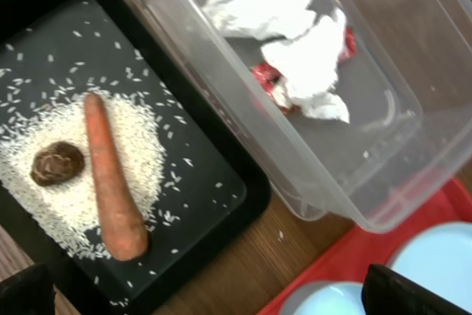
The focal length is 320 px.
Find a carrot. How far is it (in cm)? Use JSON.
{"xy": [125, 235], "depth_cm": 25.4}
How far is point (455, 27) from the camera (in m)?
0.261
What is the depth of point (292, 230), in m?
0.323
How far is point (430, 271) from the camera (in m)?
0.346
